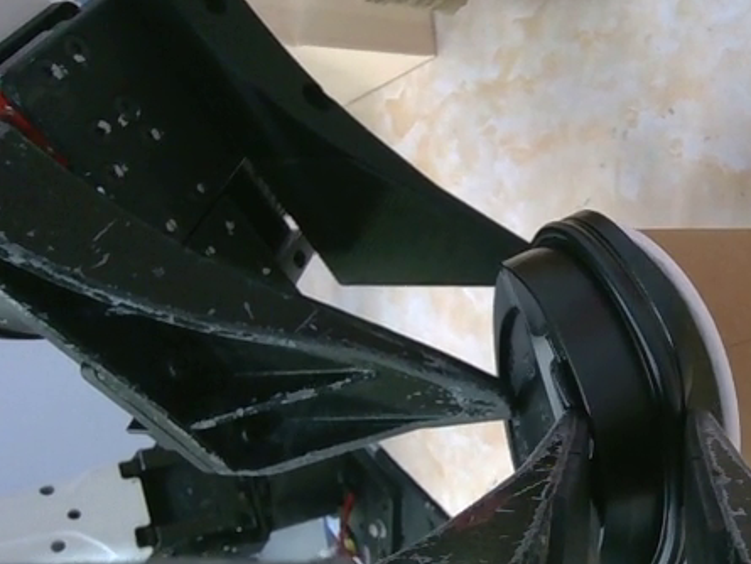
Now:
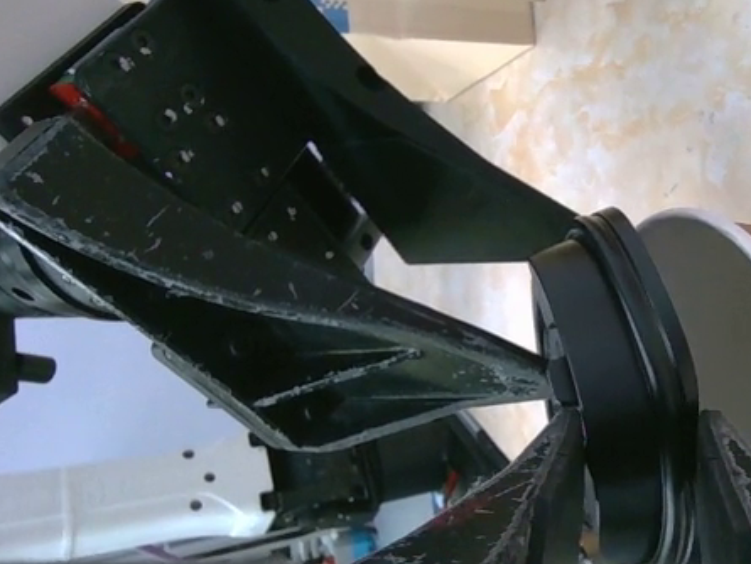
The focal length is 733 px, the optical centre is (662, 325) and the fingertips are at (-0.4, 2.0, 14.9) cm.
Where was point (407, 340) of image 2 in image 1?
[364, 361]
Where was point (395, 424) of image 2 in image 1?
[341, 446]
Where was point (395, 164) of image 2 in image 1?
[333, 183]
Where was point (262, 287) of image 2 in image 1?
[216, 307]
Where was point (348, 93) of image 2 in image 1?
[294, 111]
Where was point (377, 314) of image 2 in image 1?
[336, 336]
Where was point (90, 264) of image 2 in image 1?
[28, 280]
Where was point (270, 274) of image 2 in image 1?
[225, 293]
